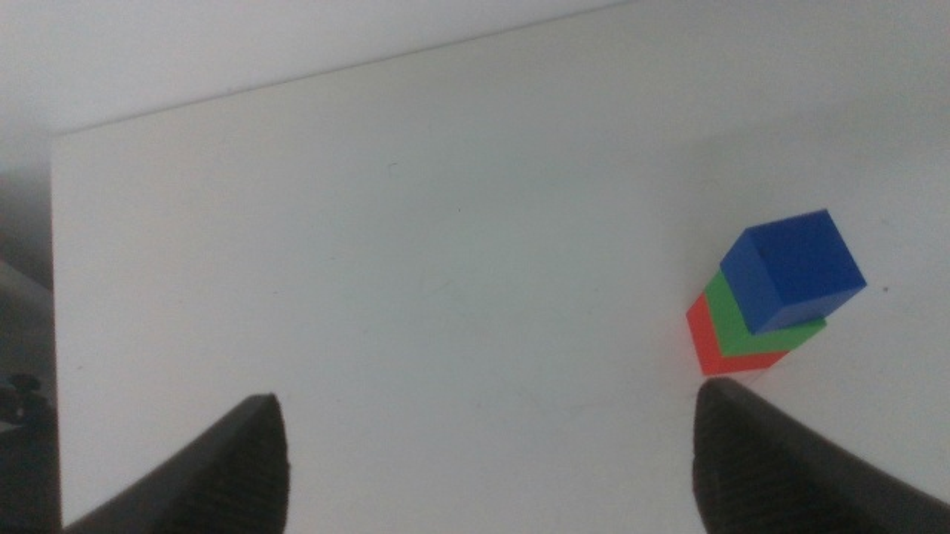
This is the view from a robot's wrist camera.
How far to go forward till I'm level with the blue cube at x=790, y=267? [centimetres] 24.2 cm along the approach axis.
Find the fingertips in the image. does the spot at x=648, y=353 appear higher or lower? In the image, the spot at x=648, y=353 appears higher than the fingertips.
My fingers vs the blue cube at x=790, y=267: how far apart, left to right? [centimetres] Approximately 16.8 cm to the right.
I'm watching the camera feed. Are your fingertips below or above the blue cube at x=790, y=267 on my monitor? The fingertips appear below the blue cube at x=790, y=267 in the camera image.
